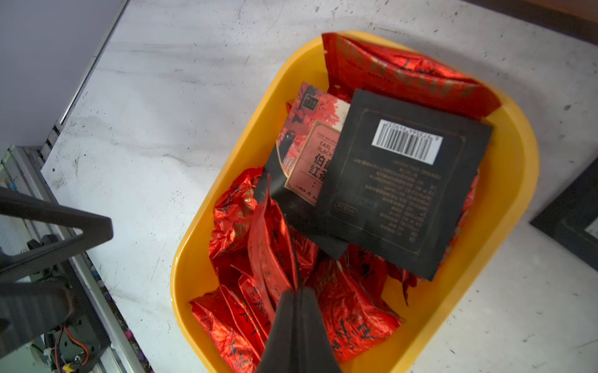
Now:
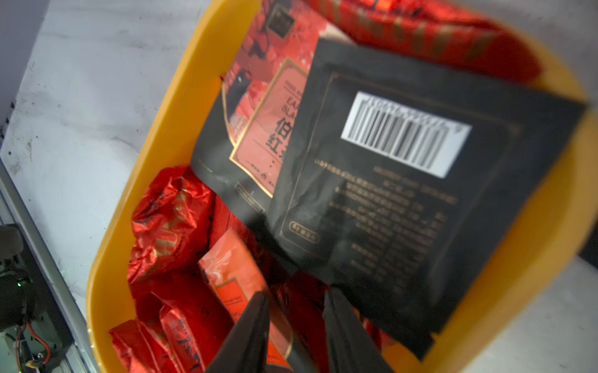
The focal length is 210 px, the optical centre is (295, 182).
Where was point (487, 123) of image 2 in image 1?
[450, 135]
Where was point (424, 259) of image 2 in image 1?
[426, 215]
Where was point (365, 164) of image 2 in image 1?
[387, 160]
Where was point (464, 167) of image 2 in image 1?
[442, 159]
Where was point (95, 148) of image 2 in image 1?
[146, 163]
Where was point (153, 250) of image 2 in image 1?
[233, 231]
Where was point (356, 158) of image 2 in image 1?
[381, 156]
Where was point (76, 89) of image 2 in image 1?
[129, 115]
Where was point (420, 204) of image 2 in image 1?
[421, 180]
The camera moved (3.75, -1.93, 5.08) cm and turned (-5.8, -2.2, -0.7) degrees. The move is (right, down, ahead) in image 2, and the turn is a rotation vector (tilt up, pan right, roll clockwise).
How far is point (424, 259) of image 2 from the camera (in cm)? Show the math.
Same point in image 1: (426, 215)
Lens distortion: small
With the camera's turn undone = (426, 215) rotated by (5.8, 2.2, 0.7) degrees = (436, 196)
Disparity in y = 196 - 259 = -63 px
Pixels from centre = 196 - 182 = 14 px
Depth = (focal length · move down - pixels from centre · move ahead) / disparity = (210 · (-1.93) - 14 · 5.08) / (-63) = (-405.3 - 71.12) / (-63) = -476.42 / (-63) = 7.6 cm
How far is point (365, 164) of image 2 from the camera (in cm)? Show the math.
Same point in image 1: (387, 160)
Lens distortion: small
With the camera's turn undone = (387, 160) rotated by (5.8, 2.2, 0.7) degrees = (399, 139)
Disparity in x = 399 - 365 = 34 px
Pixels from centre = 399 - 295 = 104 px
Depth = (focal length · move right - pixels from centre · move ahead) / disparity = (210 · 3.75 - 104 · 5.08) / 34 = (787.5 - 528.32) / 34 = 259.18 / 34 = 7.6 cm
